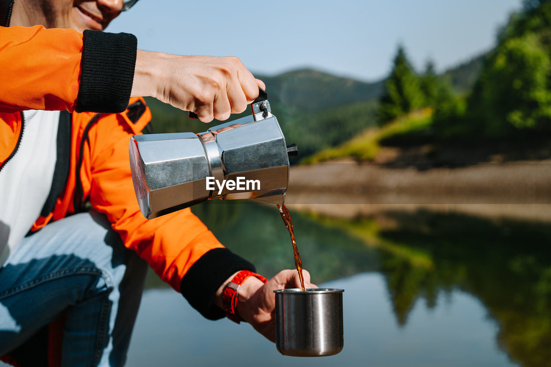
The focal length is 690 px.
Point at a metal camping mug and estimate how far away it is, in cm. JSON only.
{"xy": [309, 322], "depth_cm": 76.6}
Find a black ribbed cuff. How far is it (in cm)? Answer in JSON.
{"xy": [106, 72], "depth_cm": 69.7}
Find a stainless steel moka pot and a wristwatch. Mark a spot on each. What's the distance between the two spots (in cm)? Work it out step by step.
Stainless steel moka pot: pixel (212, 160), depth ~ 74.2 cm
Wristwatch: pixel (234, 294), depth ~ 95.6 cm
Gap across the image ~ 17.9 cm
Depth gap = 95.6 - 74.2 = 21.4 cm
Distance = sqrt(gap across the image**2 + depth gap**2) = sqrt(17.9**2 + 21.4**2) = 27.9 cm
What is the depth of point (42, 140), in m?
0.99
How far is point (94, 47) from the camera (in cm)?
69.7
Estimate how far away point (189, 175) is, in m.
0.73
